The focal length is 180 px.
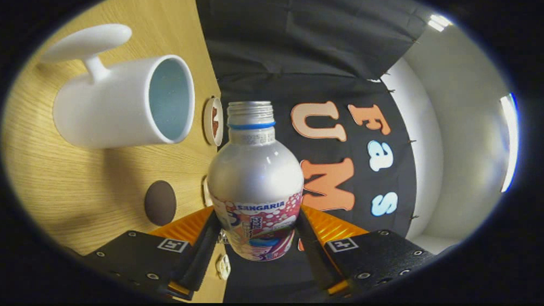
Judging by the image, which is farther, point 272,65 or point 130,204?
point 272,65

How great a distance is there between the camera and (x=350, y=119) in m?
0.944

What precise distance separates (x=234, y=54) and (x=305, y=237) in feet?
2.920

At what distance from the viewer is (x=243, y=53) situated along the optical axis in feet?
2.394

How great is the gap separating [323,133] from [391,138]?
0.473m

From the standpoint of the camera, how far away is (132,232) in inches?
2.72

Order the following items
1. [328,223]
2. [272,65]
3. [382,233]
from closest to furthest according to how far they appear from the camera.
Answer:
[382,233], [328,223], [272,65]

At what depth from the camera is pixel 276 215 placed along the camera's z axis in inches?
4.15

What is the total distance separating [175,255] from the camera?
0.061m

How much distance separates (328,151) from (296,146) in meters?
0.177

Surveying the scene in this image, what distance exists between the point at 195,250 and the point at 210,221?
0.129 ft

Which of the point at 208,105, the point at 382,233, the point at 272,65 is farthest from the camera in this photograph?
the point at 272,65

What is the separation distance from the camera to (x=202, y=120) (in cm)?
49.7

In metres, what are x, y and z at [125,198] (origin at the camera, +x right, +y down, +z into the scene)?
(-0.150, 0.058, 0.133)

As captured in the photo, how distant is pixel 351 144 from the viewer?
2.987ft

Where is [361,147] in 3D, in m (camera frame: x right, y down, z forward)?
(0.501, -0.027, 0.908)

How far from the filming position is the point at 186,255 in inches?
2.57

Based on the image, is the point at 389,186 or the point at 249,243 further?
the point at 389,186

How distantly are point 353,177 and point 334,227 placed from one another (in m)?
0.870

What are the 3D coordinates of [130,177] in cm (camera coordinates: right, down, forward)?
(-15.3, 3.3, 14.7)

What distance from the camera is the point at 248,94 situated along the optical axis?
3.112 feet

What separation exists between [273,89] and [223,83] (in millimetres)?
288

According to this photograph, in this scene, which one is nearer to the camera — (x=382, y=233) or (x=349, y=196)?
(x=382, y=233)
